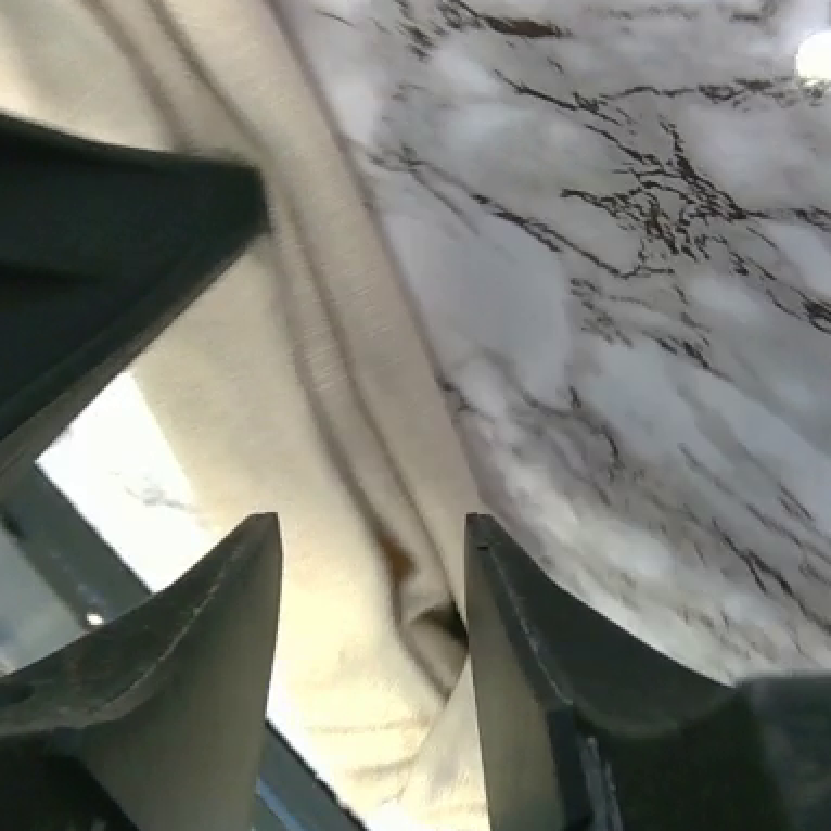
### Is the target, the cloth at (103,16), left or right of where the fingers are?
Left

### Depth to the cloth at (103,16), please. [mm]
156mm

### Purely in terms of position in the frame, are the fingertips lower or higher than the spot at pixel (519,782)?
Higher

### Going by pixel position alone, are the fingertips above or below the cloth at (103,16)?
Below

